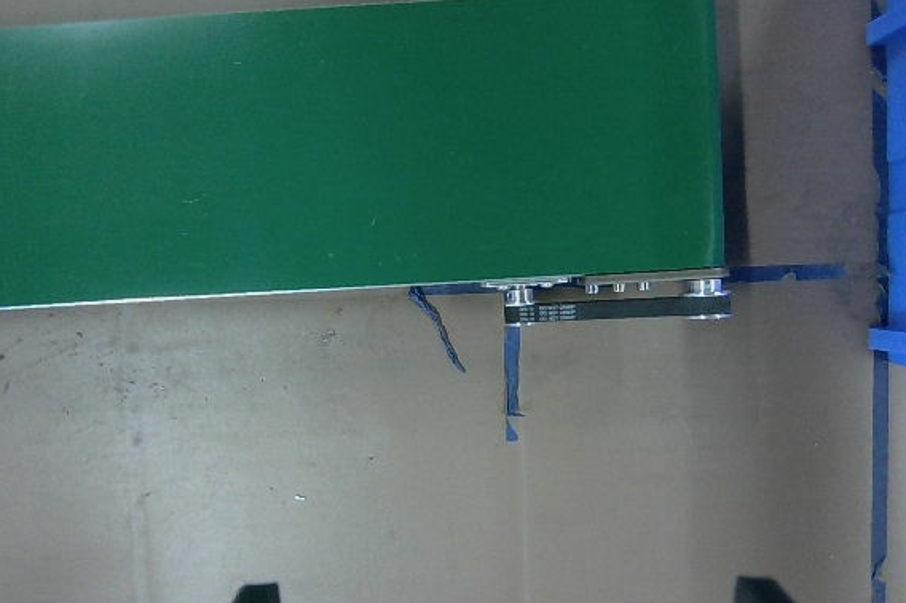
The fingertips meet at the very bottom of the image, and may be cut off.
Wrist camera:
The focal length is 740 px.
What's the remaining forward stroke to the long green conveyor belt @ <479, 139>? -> about 25.5 centimeters
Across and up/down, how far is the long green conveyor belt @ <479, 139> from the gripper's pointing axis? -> right 0.4 centimeters, then up 13.3 centimeters
